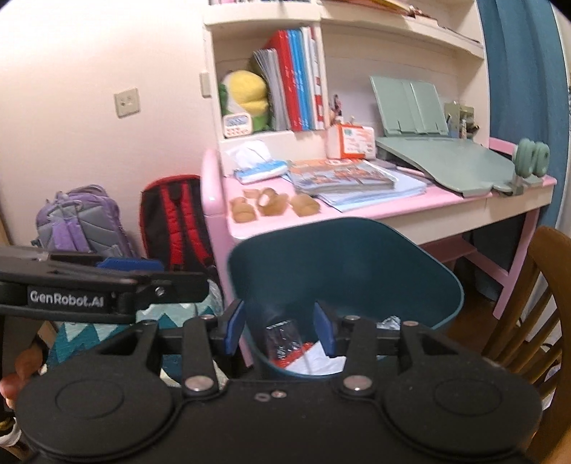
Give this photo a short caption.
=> Gripper near a bin and desk
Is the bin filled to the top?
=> No, it is mostly empty.
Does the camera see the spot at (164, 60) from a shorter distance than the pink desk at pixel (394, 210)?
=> nope
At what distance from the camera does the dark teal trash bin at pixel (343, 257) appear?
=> 38.6 centimetres
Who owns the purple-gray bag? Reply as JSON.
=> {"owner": null, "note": "can't tell from the photo"}
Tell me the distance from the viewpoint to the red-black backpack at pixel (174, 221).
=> 79.4 centimetres
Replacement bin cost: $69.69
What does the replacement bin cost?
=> $69.69
